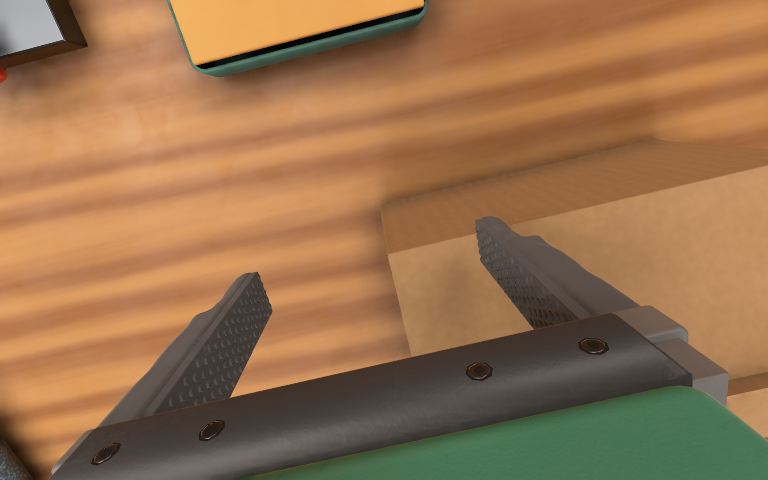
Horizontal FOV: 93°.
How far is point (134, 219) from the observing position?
1.105 ft

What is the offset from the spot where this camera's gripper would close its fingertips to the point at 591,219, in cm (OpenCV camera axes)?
(12.9, -2.6, 2.9)

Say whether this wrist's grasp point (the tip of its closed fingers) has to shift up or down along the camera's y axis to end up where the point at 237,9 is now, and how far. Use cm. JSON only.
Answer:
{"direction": "up", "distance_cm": 17.4}

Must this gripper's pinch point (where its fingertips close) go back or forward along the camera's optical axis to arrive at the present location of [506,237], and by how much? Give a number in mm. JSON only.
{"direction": "back", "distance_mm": 38}

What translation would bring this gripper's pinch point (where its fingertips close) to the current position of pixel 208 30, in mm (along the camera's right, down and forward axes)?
(-117, -161, 70)

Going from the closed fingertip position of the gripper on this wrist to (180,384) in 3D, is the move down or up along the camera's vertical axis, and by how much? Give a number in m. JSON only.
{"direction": "down", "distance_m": 0.029}

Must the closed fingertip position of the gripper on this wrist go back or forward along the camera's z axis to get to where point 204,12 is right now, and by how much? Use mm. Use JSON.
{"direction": "forward", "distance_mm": 67}

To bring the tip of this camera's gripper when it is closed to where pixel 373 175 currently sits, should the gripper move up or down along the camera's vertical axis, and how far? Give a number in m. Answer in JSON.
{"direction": "up", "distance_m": 0.073}

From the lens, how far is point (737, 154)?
24.1 centimetres

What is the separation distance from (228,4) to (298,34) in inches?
1.97

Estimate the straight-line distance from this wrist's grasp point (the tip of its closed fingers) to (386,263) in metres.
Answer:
0.177

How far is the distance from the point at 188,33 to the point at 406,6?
0.507 feet

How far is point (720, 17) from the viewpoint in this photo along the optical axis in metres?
0.302

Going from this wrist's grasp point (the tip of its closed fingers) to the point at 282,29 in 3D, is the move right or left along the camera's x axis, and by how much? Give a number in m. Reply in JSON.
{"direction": "left", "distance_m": 0.065}

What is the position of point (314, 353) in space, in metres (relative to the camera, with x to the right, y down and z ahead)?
(-0.075, 0.122, 0.391)

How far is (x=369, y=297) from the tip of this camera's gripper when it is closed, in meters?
0.193

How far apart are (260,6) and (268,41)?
22 millimetres

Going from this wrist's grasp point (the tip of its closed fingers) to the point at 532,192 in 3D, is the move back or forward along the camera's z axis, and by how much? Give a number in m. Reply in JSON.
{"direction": "forward", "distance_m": 0.079}

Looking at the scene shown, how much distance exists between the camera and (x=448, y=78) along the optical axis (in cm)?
30.9

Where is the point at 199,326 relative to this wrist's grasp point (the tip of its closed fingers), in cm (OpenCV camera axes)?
(-6.2, 1.9, -4.9)
